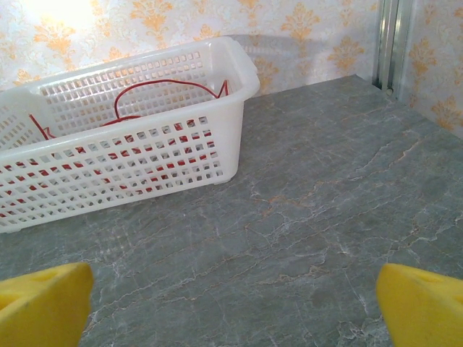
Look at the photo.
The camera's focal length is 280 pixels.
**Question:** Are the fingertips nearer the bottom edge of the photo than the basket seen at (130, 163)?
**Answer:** yes

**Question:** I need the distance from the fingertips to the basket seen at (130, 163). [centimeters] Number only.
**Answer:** 19.1

